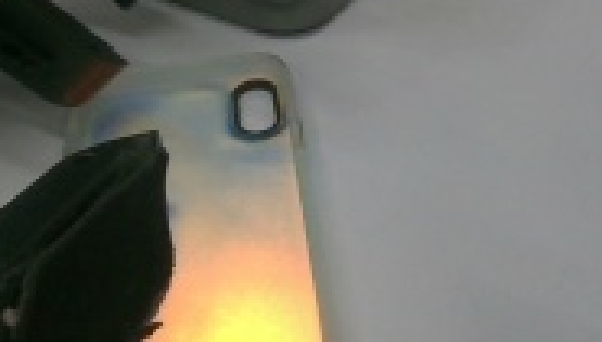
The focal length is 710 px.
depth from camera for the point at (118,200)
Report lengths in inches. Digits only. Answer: 3
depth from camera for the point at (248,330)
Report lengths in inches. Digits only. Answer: 8
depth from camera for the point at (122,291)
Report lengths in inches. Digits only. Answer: 3
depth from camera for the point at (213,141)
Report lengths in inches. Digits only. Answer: 10
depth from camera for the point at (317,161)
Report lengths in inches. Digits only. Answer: 9
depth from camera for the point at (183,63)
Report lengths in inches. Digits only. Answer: 11
